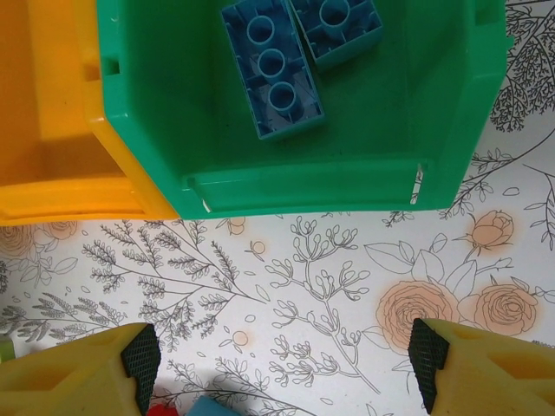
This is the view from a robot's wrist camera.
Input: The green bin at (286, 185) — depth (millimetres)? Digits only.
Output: 136
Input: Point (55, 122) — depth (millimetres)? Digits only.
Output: 208
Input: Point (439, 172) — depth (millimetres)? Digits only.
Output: 120
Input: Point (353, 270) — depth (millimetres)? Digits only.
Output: 178
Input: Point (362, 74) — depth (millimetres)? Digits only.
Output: 168
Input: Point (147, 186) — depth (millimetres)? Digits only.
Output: 143
